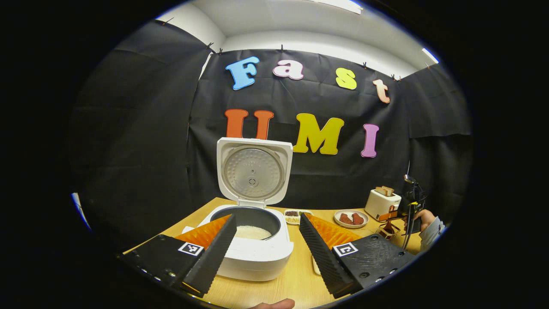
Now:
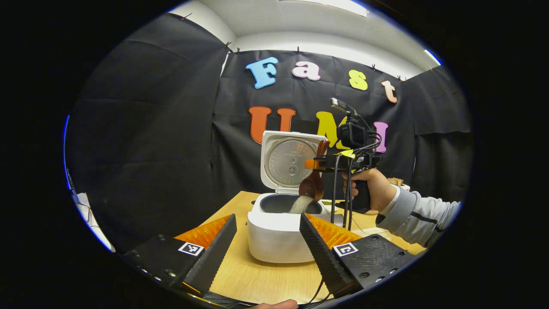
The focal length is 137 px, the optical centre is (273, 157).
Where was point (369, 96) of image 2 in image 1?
[358, 96]
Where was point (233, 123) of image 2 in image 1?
[210, 126]
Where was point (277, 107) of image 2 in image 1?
[254, 109]
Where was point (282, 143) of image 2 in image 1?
[239, 152]
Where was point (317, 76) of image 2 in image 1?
[300, 75]
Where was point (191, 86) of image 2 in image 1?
[168, 90]
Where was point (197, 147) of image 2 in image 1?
[173, 152]
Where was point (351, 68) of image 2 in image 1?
[338, 66]
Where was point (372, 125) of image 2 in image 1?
[362, 127]
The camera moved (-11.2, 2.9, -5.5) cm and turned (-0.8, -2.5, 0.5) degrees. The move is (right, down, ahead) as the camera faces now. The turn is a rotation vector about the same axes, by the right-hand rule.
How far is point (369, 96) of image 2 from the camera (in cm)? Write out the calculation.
Match in image 1: (358, 96)
Lens distortion: too large to triangulate
Depth ≈ 79.4 cm
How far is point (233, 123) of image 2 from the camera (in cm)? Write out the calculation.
Match in image 1: (210, 126)
Lens distortion: too large to triangulate
Depth ≈ 88.2 cm
